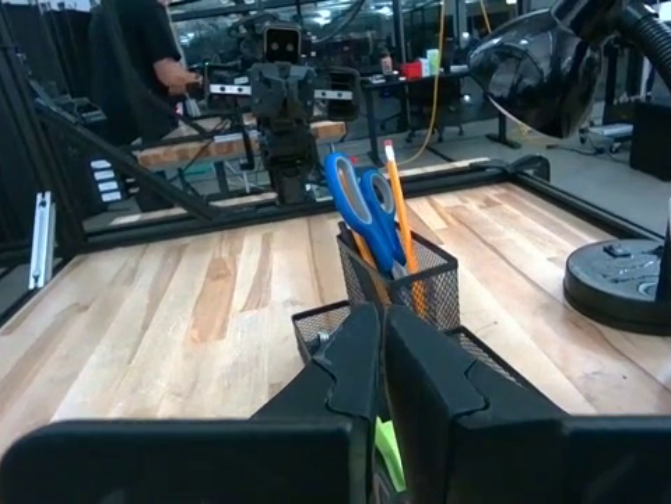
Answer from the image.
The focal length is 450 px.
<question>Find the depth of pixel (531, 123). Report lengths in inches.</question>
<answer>Approximately 16.2 in.</answer>
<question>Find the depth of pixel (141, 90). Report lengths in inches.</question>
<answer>Approximately 68.1 in.</answer>
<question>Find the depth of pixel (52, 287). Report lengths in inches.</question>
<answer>Approximately 24.5 in.</answer>
